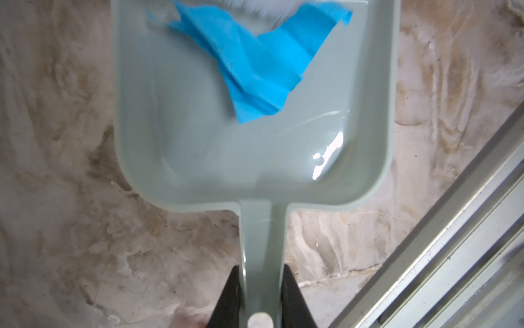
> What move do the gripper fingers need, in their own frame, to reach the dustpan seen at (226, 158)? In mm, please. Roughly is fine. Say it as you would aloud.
Sixteen millimetres to the left, then forty-eight millimetres up, then thirty-four millimetres forward
